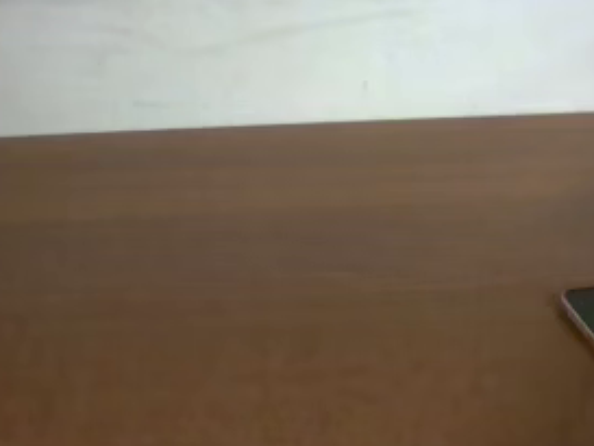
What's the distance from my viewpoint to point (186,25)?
57.6 centimetres
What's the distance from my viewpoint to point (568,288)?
42.6 centimetres
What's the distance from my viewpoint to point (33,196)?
51.7 centimetres
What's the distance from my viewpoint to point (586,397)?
35.0 centimetres
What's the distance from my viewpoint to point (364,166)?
56.3 centimetres
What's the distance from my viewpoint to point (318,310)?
40.5 centimetres
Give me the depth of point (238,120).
62.3 centimetres
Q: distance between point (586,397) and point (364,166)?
26.4 centimetres
